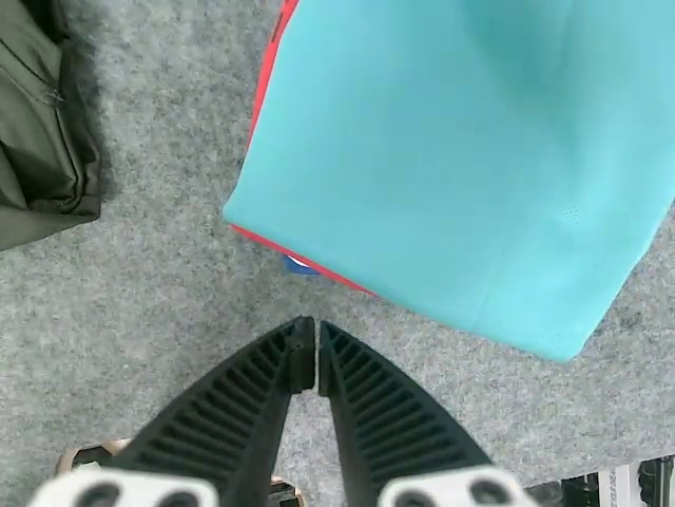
Say which is nearer to the lens: the teal shirt @ (454, 158) or the grey mat @ (158, 264).
the teal shirt
What is the Euclidean distance between the teal shirt @ (454, 158) and the grey mat @ (158, 264)?
about 15.9 centimeters
Is the gap between the camera and the spot at (574, 31) smaller than 20 centimeters?
yes
Estimate how far from the lens the spot at (518, 44) is.
about 15.3 centimeters
Say which is more distant from the camera: the spot at (616, 280) or the spot at (63, 126).
the spot at (63, 126)
What's the distance to the spot at (534, 463) from the camera position?
about 29.8 centimeters
